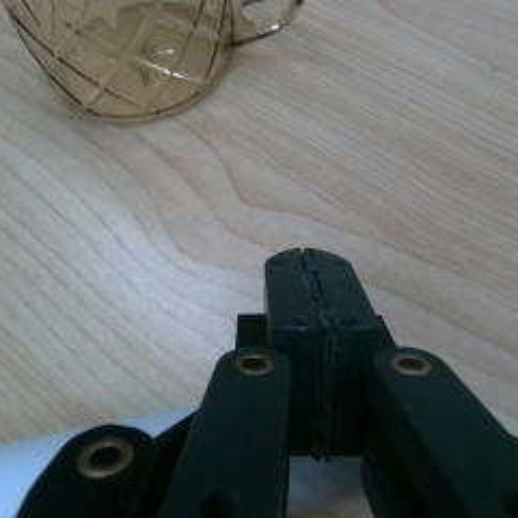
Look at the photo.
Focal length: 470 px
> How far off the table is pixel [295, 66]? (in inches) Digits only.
0.0
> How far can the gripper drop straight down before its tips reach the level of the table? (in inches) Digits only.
0.6
